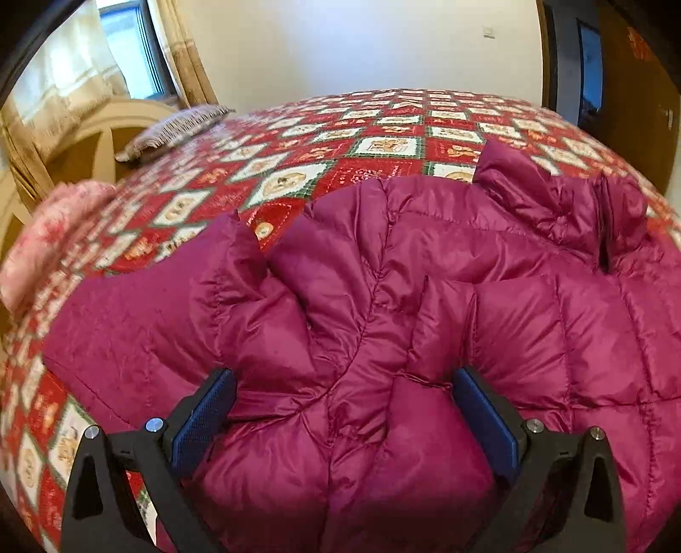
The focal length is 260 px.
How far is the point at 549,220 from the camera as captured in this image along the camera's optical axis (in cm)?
13.8

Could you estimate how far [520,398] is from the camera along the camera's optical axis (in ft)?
0.28

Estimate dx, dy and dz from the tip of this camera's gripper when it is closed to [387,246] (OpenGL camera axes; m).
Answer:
(0.024, 0.060, -0.006)

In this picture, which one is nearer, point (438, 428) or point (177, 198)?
point (438, 428)

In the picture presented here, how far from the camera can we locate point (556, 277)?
0.11m

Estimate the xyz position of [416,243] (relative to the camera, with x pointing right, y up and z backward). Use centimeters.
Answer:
(3.9, 2.6, -13.5)

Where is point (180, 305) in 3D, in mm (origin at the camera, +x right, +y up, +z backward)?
(-79, -6, -110)

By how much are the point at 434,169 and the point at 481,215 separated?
113 mm

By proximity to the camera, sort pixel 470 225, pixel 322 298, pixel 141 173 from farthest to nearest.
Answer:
1. pixel 141 173
2. pixel 470 225
3. pixel 322 298

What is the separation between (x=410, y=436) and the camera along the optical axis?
3.13 inches

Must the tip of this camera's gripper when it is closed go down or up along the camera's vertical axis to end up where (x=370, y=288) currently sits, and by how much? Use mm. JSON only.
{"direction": "up", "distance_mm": 37}

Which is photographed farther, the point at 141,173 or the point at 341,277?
the point at 141,173

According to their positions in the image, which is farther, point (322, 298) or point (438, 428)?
point (322, 298)

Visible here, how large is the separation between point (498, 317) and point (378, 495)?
88 millimetres

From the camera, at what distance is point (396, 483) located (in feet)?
0.22

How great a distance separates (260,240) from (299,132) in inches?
14.42

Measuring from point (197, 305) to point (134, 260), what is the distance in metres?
0.26

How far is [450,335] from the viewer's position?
0.339 ft

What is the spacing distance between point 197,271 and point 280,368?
0.224ft

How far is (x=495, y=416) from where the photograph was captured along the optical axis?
0.07 meters

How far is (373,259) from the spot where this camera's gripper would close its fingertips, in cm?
5.4

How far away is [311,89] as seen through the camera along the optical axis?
1496 millimetres

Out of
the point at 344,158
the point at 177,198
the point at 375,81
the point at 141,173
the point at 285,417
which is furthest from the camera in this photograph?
the point at 375,81

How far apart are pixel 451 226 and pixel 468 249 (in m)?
0.02

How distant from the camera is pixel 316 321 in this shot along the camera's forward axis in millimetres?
116

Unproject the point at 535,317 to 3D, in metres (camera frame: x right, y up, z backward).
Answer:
(0.090, -0.012, -0.099)

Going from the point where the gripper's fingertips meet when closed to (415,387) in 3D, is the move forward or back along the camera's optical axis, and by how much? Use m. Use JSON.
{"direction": "back", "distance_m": 0.035}
